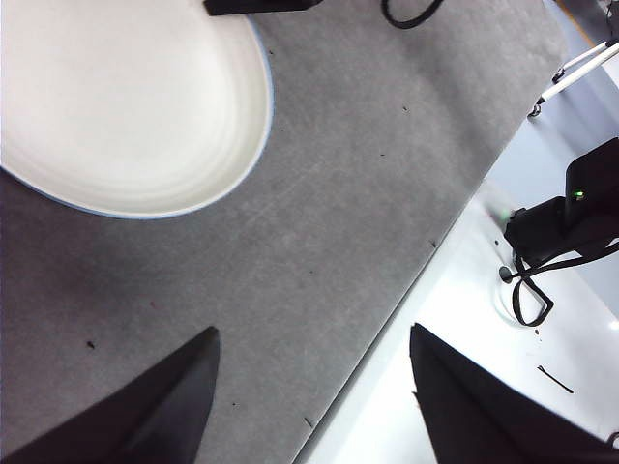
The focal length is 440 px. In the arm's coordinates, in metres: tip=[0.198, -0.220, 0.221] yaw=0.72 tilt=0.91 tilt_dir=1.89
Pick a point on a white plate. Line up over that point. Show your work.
White plate: pixel (117, 97)
Spot straight below the gripper: (180, 402)
Offset right in the image: about -0.074 m
Offset up in the image: about 0.185 m
Image right, in the arm's axes = (cos(yaw), sin(yaw)) = (cos(0.72), sin(0.72)) = (0.752, 0.659)
Image up, in the arm's axes = (-sin(yaw), cos(yaw)) = (-0.659, 0.752)
Move = offset right * image right + offset up * image up = -0.074 * (0.752, 0.659) + 0.185 * (-0.659, 0.752) = (-0.178, 0.090) m
Target = tip + move = (0.198, -0.220) + (-0.178, 0.090) = (0.020, -0.130) m
Length of the move = sqrt((-0.178)^2 + 0.090^2) = 0.199 m
Lined up already (within 0.02 m)? 0.199 >= 0.02, so no
